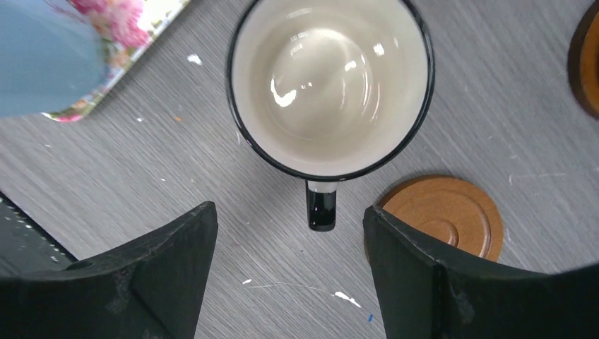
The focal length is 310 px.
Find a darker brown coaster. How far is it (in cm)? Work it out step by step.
Location: (439, 204)
Endpoints: (398, 185), (502, 232)
Span in the image = √((502 - 398)² + (232 - 185)²) = 114 px
True span ≈ 9.4 cm
Distance = focal length · true span / span in the image = 310 · 9.4 / 114 = 25.6 cm
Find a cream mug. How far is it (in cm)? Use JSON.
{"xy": [331, 60], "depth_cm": 21.4}
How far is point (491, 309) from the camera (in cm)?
5.4
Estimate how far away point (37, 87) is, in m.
0.157
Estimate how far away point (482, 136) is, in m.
0.236
